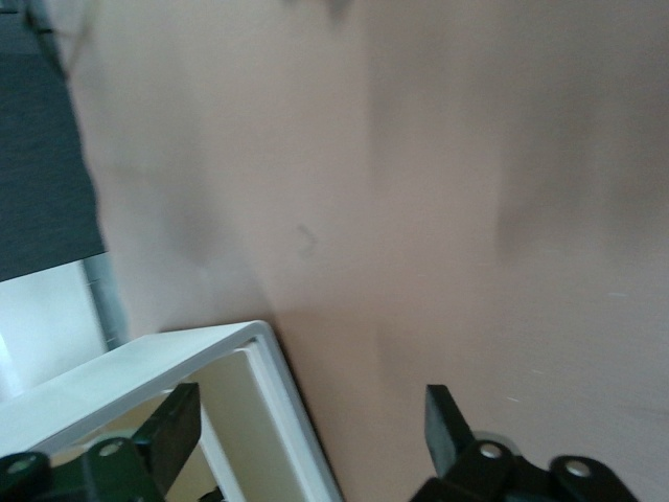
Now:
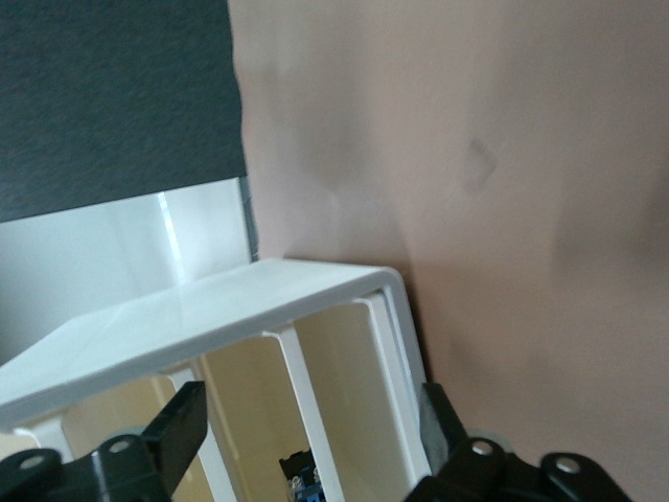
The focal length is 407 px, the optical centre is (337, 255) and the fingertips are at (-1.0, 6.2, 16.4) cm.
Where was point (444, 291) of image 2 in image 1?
[302, 330]
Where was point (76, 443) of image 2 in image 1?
out of view
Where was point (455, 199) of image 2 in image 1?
[296, 263]
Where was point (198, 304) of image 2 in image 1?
[86, 385]
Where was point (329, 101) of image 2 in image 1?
[191, 197]
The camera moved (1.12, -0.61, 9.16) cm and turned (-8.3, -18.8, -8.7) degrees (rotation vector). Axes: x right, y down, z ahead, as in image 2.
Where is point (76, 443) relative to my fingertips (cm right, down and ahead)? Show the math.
Match in image 1: out of view, so can't triangulate
Estimated depth: about 22.1 cm
Right of the camera: about -14.4 cm
Down from the camera: about 10.4 cm
Offset = (right, down, depth) - fingertips = (-14.4, 10.4, 22.1) - (-1.0, 6.2, 16.4) = (-13.4, 4.2, 5.7) cm
Would the fingertips close on that exact spot? no
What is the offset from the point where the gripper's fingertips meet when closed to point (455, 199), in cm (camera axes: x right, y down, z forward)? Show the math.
Match in image 1: (296, 263)
Lens distortion: small
Without the rotation = (296, 263) rotated by (8.3, 18.8, 8.7) degrees = (435, 207)
Parallax in x = 435 - 455 = -20 px
Pixels from centre = 435 - 337 = 98 px
Depth = (focal length * move right - pixels from centre * move ahead) / parallax = (407 * 1.12 - 98 * 9.16) / (-20) = (455.84 - 897.68) / (-20) = -441.84 / (-20) = 22.1 cm
Right of the camera = (x - centre x) * depth / focal length = (455 - 337) * 22.1 / 407 = 6.4 cm
Down from the camera = (y - centre y) * depth / focal length = (199 - 255) * 22.1 / 407 = -3.0 cm
Offset = (right, down, depth) - fingertips = (6.4, -3.0, 22.1) - (-1.0, 6.2, 16.4) = (7.4, -9.2, 5.7) cm
Would the fingertips close on that exact spot? no
